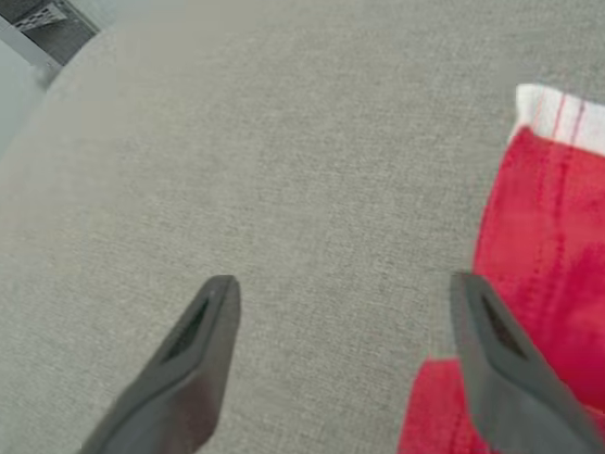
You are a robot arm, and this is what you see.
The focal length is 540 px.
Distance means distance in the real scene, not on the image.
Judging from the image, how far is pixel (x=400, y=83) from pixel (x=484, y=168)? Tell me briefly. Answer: Roughly 7.6 centimetres.
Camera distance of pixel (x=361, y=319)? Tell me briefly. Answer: The depth is 21.6 centimetres.
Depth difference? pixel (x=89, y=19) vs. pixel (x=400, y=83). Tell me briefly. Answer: The gap is 81.5 centimetres.
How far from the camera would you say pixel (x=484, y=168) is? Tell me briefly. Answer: 21.9 centimetres.
